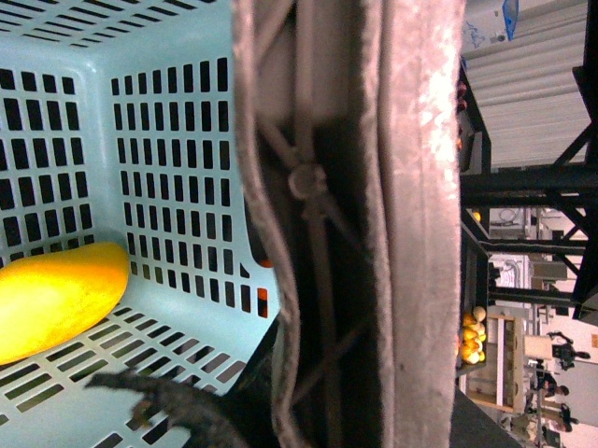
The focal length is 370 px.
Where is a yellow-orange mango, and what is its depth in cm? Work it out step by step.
Position in the image: (56, 299)
Edge pixels: (52, 253), (70, 339)
Apparent size = sqrt((70 - 52)^2 + (339 - 253)^2) = 88 px
Real size: about 6.4 cm
Distance from the camera = focal length * real size / apparent size = 370 * 6.4 / 88 = 26.9 cm
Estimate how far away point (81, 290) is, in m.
0.275
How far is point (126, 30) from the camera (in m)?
0.233
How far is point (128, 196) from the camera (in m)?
0.302
